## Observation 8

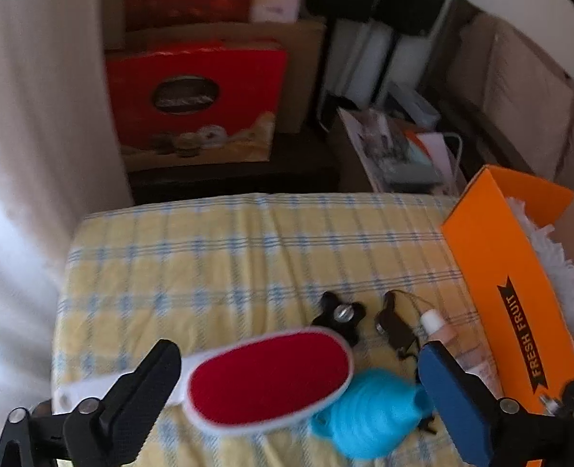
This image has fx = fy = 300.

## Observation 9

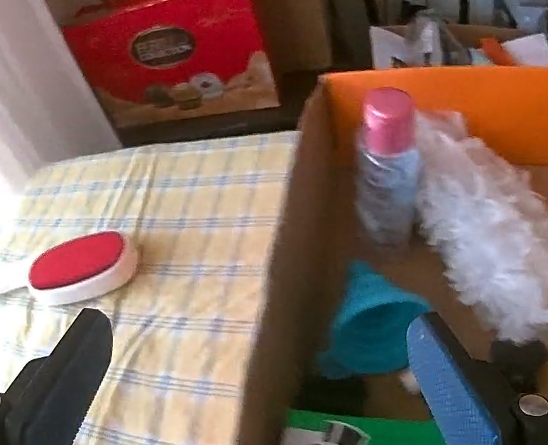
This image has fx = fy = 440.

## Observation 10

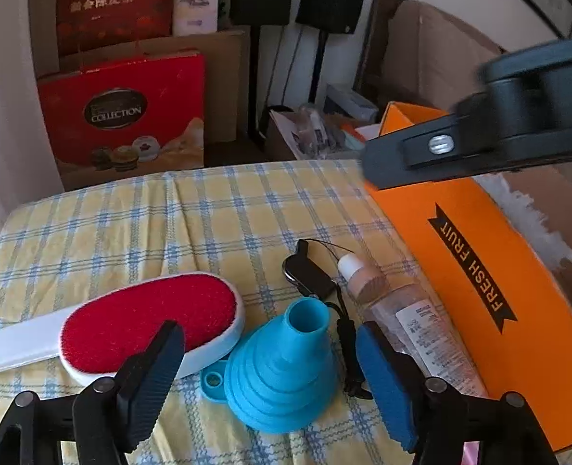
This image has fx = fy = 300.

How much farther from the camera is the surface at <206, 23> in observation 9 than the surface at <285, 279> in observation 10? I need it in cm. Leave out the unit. 40.8
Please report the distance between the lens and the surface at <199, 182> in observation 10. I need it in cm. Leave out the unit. 25.9
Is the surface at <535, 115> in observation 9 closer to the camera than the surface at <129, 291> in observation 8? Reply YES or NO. NO
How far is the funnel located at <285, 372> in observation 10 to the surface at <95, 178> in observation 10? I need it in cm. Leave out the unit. 55.1
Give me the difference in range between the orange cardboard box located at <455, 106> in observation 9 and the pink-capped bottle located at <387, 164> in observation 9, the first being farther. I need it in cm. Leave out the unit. 5.9
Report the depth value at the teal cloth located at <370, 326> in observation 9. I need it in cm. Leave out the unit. 25.9
